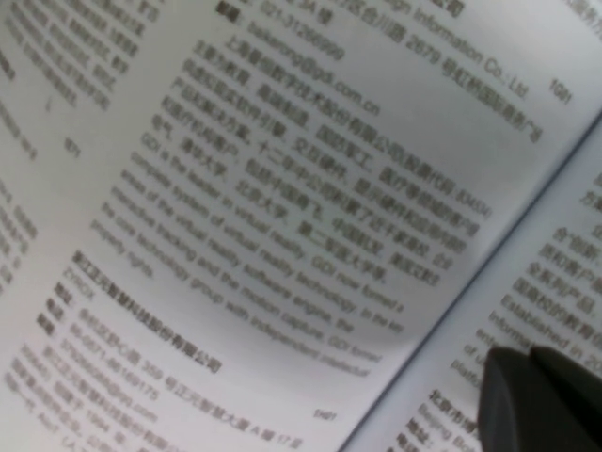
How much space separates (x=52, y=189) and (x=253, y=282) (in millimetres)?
44

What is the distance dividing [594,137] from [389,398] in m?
0.070

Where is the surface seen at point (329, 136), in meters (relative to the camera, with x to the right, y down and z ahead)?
(0.006, -0.019, 0.104)

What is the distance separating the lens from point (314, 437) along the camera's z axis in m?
0.126

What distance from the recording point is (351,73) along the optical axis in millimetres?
102

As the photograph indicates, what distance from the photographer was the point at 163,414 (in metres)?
0.115

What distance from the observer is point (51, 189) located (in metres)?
0.113

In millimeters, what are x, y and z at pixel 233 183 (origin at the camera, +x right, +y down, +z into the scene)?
(-12, -10, 105)

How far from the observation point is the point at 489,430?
113 mm

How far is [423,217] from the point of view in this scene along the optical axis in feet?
0.366

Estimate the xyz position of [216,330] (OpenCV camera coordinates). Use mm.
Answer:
(-16, 18, 111)

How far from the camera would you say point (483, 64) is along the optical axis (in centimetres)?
10.6

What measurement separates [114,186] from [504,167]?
0.075m

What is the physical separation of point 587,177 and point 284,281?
65 millimetres

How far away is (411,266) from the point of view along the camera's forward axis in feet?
0.376

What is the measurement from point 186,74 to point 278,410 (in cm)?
6.9

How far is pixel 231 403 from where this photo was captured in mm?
116
